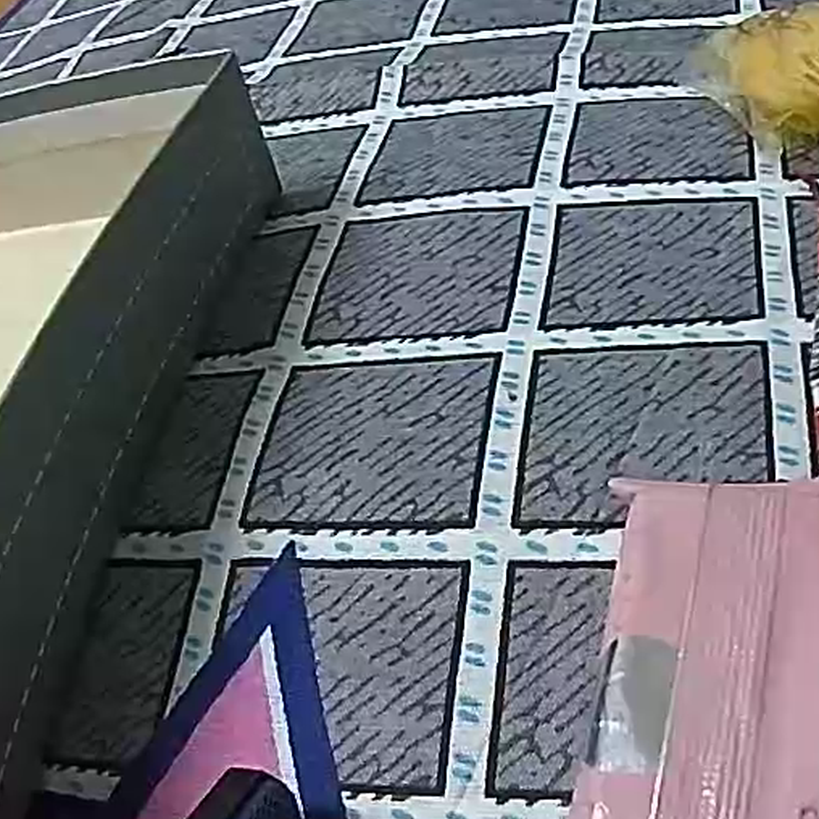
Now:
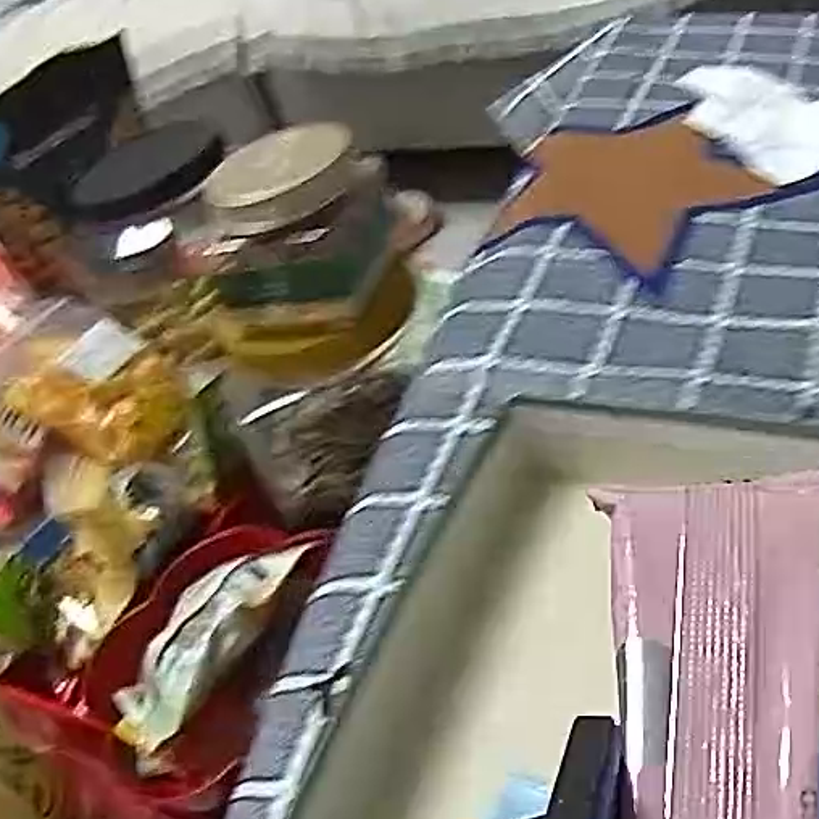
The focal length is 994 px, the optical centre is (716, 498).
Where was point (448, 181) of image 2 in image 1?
hidden
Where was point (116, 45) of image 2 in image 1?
out of view
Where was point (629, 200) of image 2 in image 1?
out of view
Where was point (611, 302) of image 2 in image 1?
out of view
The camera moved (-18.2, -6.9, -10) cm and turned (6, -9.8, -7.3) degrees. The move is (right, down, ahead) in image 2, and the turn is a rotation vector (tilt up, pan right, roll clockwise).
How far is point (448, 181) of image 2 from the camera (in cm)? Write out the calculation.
Same point in image 1: hidden, so can't triangulate
Depth by eye ≈ 143.4 cm
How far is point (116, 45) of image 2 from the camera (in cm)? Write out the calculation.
Same point in image 1: out of view, so can't triangulate
Depth by eye ≈ 64.6 cm
